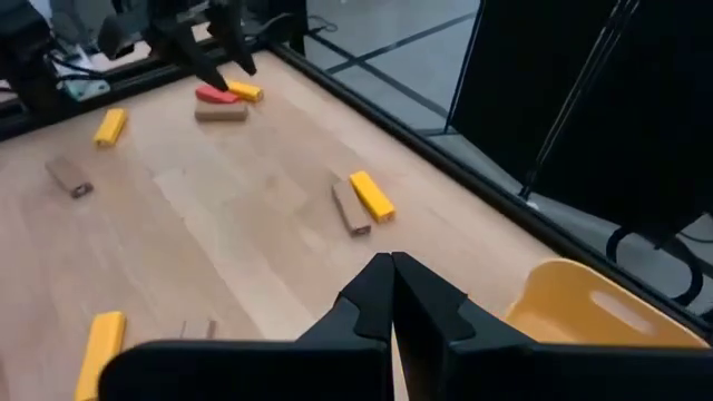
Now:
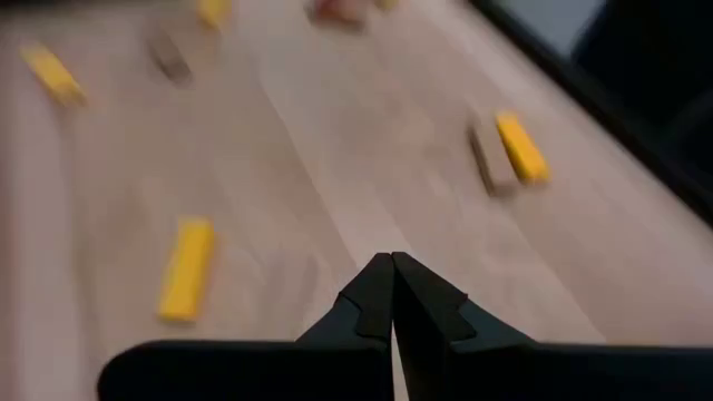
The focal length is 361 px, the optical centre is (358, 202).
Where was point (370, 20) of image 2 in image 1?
[247, 117]
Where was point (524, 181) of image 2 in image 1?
[376, 219]
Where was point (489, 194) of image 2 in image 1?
[351, 235]
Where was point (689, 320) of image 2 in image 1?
[505, 296]
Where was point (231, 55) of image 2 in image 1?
[129, 166]
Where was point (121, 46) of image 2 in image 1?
[27, 176]
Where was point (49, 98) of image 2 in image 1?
out of view
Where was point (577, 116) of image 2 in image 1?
[415, 161]
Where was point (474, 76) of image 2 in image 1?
[334, 146]
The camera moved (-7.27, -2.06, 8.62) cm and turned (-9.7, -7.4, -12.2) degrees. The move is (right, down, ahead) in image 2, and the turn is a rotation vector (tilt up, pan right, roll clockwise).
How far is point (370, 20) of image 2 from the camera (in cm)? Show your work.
In image 1: (247, 117)
Lens distortion: small
With the camera's turn undone = (247, 117) rotated by (9.7, 7.4, 12.2) degrees = (318, 35)
Parallax in x = 318 − 370 = -52 px
Pixels from centre = 318 − 358 = -40 px
Depth = (focal length × move right − pixels from centre × move ahead) ÷ parallax = (361 × (-7.27) − (-40) × 8.62) ÷ (-52) = (-2624.47 − (-344.8)) ÷ (-52) = -2279.67 ÷ (-52) = 43.8 cm
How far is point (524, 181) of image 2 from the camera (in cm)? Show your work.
In image 1: (376, 219)
Lens distortion: small
With the camera's turn undone = (376, 219) rotated by (9.7, 7.4, 12.2) degrees = (426, 166)
Parallax in x = 426 − 524 = -98 px
Pixels from centre = 426 − 358 = 68 px
Depth = (focal length × move right − pixels from centre × move ahead) ÷ parallax = (361 × (-7.27) − 68 × 8.62) ÷ (-98) = (-2624.47 − 586.16) ÷ (-98) = -3210.63 ÷ (-98) = 32.8 cm
